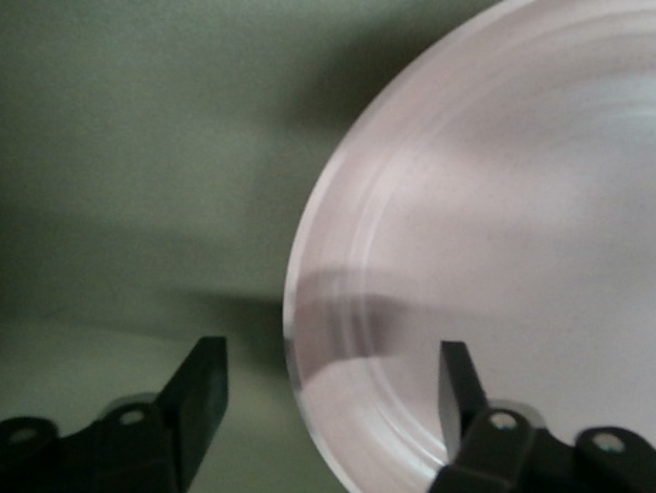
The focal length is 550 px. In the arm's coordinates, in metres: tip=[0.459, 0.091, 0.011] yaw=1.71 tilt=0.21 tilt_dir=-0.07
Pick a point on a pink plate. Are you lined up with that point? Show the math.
Pink plate: pixel (589, 243)
Where the gripper would land: (332, 380)
Error right in the picture ≈ 0.076 m
Error up in the picture ≈ 0.040 m
Picture right, in the arm's axes = (cos(yaw), sin(yaw)) = (cos(1.71), sin(1.71)) = (-0.139, 0.990)
Picture up, in the arm's axes = (-sin(yaw), cos(yaw)) = (-0.990, -0.139)
Move = error right × picture right + error up × picture up = 0.076 × (-0.139, 0.990) + 0.040 × (-0.990, -0.139) = (-0.050, 0.070) m
Target = tip + move = (0.459, 0.091) + (-0.050, 0.070) = (0.409, 0.161) m
Length of the move = √((-0.050)² + 0.070²) = 0.086 m
Lined up (within 0.02 m)? 0.086 ≥ 0.02, so no
